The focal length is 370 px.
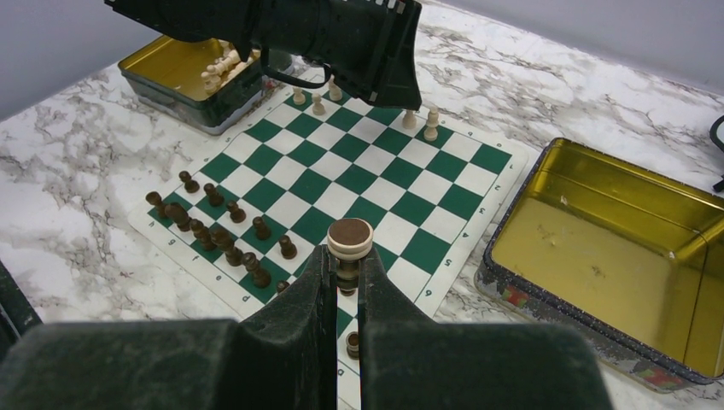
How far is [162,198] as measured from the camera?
0.422 m

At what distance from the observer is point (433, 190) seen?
1.339 feet

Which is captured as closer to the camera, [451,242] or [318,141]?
[451,242]

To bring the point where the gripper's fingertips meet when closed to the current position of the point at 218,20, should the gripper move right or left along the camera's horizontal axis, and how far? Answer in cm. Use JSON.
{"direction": "left", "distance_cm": 9.7}

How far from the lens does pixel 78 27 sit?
0.579 metres

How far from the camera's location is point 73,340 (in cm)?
3.3

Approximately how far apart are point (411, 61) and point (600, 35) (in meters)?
0.359

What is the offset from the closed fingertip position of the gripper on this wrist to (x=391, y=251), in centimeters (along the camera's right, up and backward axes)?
(3.2, -2.5, -21.7)

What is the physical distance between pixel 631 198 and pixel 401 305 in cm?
38.0

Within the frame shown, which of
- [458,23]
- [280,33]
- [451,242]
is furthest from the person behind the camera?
[458,23]

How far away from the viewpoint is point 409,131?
1.517 feet

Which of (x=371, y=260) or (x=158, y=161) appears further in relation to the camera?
(x=158, y=161)

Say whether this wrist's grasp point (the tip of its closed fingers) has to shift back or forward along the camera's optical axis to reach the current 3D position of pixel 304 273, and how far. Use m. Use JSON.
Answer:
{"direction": "back", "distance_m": 0.042}

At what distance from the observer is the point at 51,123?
51.3 cm

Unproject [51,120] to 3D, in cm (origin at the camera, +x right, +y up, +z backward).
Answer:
(-44.2, 12.4, -51.8)

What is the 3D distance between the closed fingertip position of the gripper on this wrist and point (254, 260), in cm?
20.8

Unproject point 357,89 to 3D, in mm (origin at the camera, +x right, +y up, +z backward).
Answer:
(-6, 115, -360)

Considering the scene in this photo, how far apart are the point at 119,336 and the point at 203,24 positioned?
277 mm

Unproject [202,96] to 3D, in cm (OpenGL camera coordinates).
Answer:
(-22.8, 15.6, -52.1)

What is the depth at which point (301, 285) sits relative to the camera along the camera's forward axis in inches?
3.93

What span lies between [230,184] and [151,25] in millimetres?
205

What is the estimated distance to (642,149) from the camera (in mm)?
429

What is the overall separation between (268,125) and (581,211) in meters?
0.379

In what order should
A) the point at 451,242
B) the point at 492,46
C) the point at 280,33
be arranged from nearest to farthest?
the point at 280,33 < the point at 451,242 < the point at 492,46

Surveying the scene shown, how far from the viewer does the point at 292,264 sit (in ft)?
1.192

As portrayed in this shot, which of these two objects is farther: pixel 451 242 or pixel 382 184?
pixel 382 184

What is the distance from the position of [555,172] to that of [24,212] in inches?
23.55
